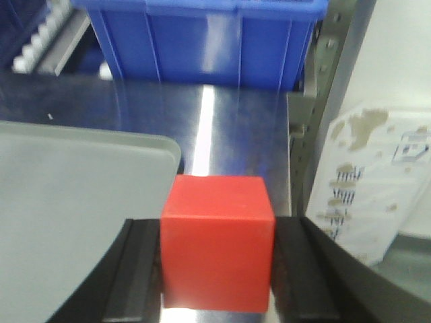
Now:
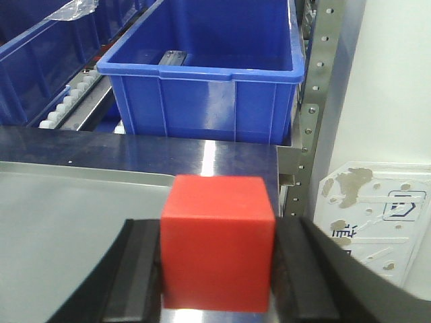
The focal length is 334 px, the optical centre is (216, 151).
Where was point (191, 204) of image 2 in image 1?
moved
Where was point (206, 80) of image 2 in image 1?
[204, 15]
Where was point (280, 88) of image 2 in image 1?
[296, 27]
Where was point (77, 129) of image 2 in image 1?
[56, 71]
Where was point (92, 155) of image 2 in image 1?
[75, 108]
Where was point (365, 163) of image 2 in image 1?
[381, 103]
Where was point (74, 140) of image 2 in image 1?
[53, 87]
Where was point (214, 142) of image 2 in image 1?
[215, 90]
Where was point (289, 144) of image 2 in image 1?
[301, 89]
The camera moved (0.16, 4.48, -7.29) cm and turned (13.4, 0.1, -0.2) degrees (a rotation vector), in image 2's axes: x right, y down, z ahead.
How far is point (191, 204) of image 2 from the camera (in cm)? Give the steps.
In image 1: it moved, so can't triangulate
Estimated depth ≈ 9.9 cm
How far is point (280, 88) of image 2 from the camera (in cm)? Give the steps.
In image 1: (296, 27)
Lens distortion: small
Corrected for the turn = (296, 27) rotated by (-13.4, -0.1, 0.2) degrees = (291, 110)
Disparity in y = 110 − 88 = 22 px
Pixels from centre = 110 − 151 = -41 px
Depth = (focal length × move down − pixels from centre × move ahead) / disparity = (334 × 4.48 − (-41) × (-7.29)) / 22 = (1496.32 − 298.89) / 22 = 1197.43 / 22 = 54.4 cm
